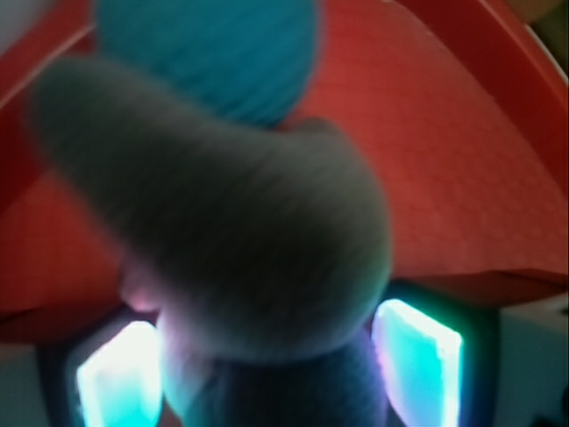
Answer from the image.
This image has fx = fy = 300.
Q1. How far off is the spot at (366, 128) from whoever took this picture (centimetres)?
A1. 8.0 centimetres

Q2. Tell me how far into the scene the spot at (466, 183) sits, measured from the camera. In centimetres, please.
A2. 8.2 centimetres

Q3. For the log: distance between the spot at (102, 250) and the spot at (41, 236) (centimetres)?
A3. 1.6 centimetres

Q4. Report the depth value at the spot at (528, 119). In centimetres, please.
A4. 8.1 centimetres

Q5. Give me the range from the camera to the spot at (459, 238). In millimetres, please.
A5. 81 millimetres

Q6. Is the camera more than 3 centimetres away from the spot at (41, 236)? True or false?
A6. True

